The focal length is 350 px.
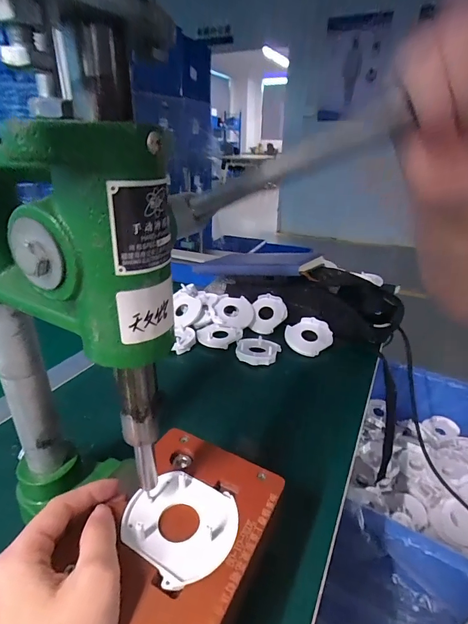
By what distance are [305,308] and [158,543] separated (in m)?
0.436

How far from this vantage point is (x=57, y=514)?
0.196 m

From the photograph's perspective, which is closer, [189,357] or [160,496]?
[160,496]

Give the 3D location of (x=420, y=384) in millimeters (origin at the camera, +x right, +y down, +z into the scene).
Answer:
(417, 162, 777)

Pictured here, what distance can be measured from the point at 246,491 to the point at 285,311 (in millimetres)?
361

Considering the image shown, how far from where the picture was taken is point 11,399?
9.42 inches

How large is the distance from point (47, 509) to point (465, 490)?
70.9 cm

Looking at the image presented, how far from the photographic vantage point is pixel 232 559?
0.645ft

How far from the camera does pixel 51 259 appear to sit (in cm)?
13.8

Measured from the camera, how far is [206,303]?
1.963ft

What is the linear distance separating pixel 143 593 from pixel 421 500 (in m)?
0.623

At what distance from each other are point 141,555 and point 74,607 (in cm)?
4.6

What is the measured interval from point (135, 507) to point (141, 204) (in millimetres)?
195

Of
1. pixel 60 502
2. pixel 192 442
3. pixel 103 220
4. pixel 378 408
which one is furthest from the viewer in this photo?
pixel 378 408

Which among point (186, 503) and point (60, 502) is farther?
point (186, 503)

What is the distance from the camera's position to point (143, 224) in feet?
0.438

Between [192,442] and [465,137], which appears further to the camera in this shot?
[192,442]

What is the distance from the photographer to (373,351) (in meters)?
0.524

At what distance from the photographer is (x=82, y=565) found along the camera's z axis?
0.169 m

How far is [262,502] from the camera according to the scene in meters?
0.229

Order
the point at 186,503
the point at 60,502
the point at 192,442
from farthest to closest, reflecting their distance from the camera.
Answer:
the point at 192,442
the point at 186,503
the point at 60,502

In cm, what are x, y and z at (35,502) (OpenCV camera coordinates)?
(-15.3, 14.6, 26.8)

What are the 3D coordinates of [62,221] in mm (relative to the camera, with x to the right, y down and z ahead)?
(-65, -34, 132)
